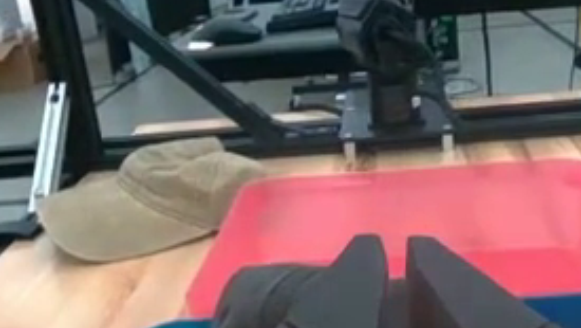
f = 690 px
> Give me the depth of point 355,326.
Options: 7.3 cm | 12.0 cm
7.3 cm
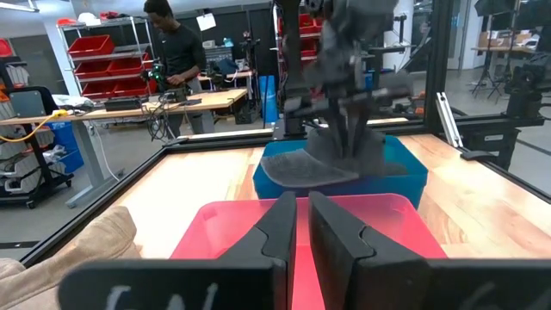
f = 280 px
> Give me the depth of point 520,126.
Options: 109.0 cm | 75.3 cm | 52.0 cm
75.3 cm
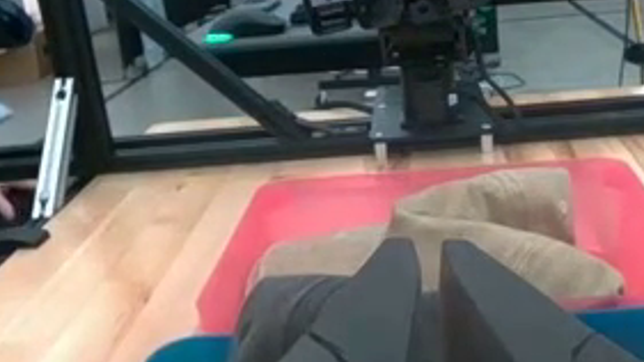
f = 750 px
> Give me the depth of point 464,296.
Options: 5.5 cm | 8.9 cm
8.9 cm
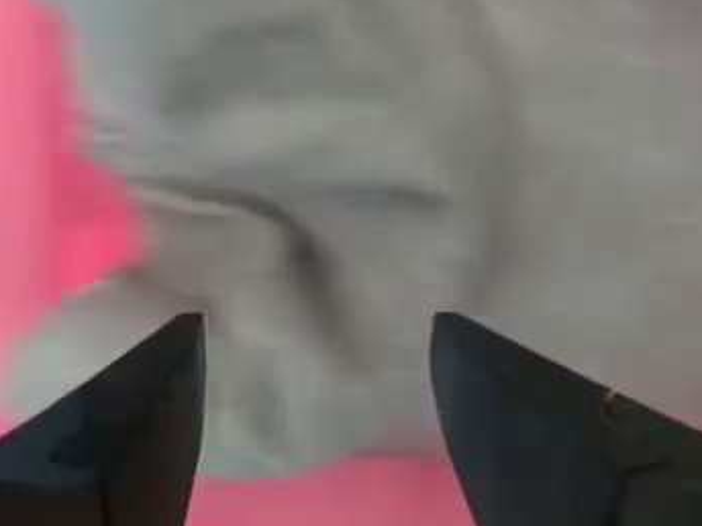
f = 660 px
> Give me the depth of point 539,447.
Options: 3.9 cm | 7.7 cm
7.7 cm
